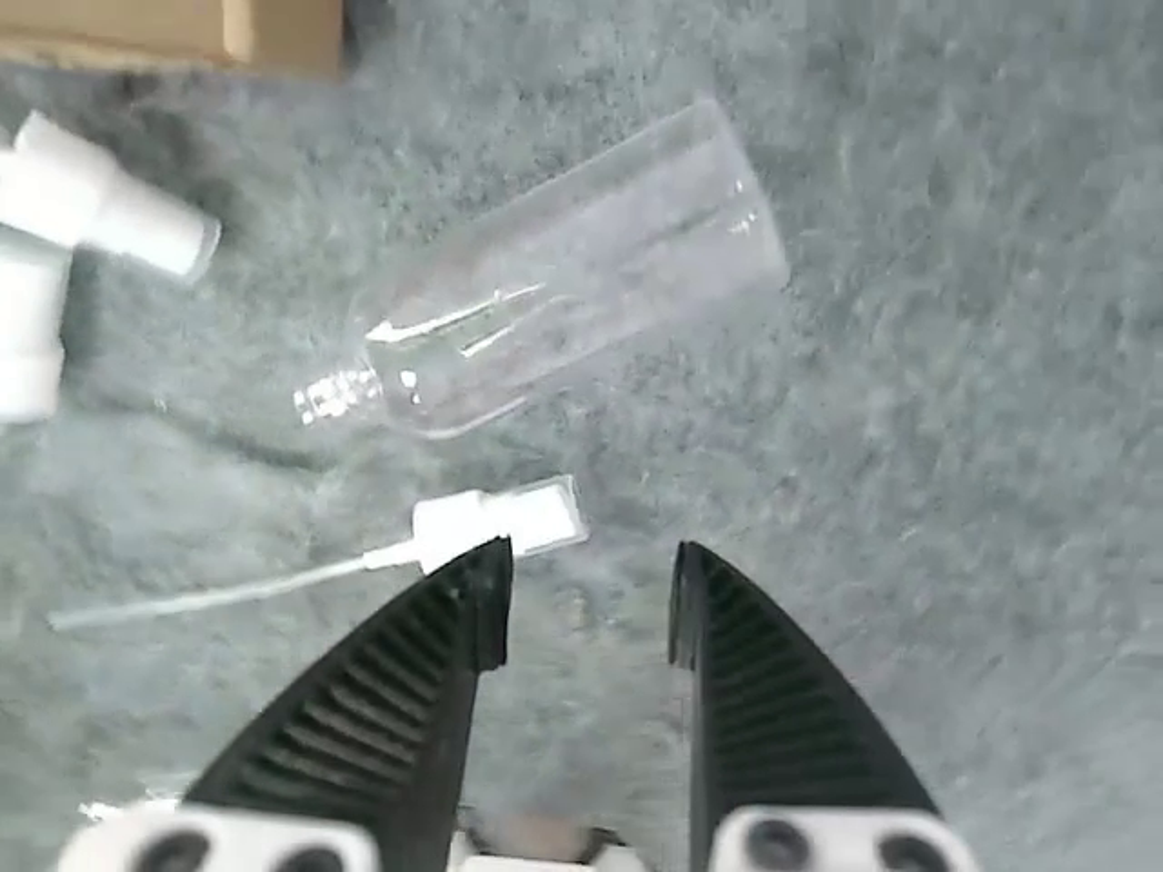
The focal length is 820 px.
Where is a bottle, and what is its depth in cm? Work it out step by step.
Location: (651, 231)
Endpoints: (299, 415), (759, 185)
Apparent size = √((759 - 299)² + (415 - 185)²) = 514 px
Actual size ≈ 13.0 cm
Distance from the camera = focal length · actual size / apparent size = 820 · 13.0 / 514 = 20.7 cm
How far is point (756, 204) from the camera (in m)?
0.198
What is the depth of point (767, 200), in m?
0.198
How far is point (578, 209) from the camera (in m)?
0.199
